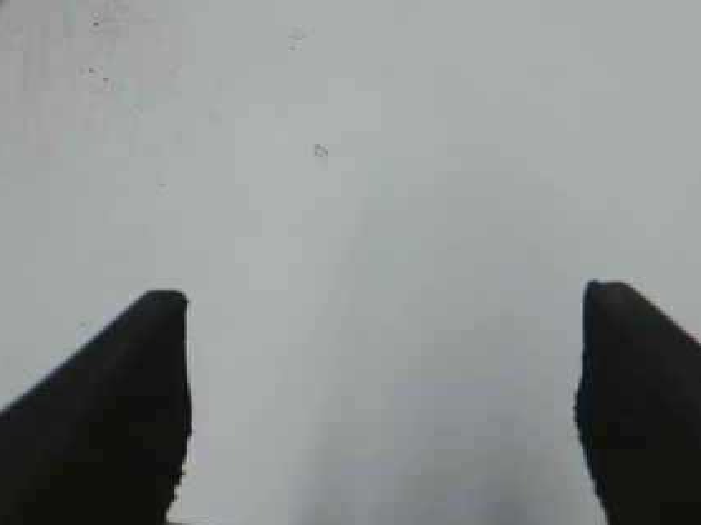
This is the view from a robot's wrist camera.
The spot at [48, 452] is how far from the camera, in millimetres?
Around 82 mm.
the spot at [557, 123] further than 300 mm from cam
Yes
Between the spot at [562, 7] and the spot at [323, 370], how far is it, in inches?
10.7 in or so.
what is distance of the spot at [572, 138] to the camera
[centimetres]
I'd say 42.5 cm.
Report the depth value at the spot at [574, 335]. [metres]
It's about 0.367 m away.
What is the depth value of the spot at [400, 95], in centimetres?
Close to 43.5 cm.
